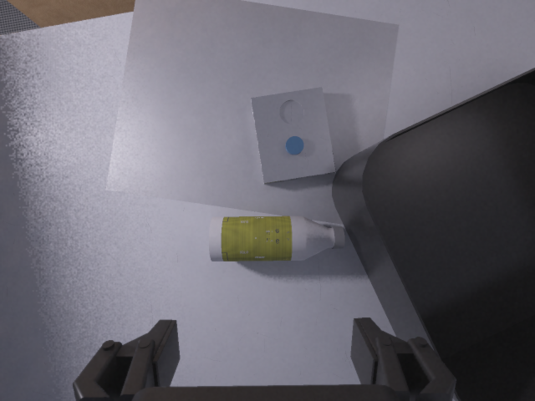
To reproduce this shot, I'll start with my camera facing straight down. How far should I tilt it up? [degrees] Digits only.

1

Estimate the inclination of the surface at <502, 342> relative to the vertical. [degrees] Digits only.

0

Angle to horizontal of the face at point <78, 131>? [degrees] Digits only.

0

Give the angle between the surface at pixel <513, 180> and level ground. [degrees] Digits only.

0

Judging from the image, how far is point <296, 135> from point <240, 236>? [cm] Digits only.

15.6

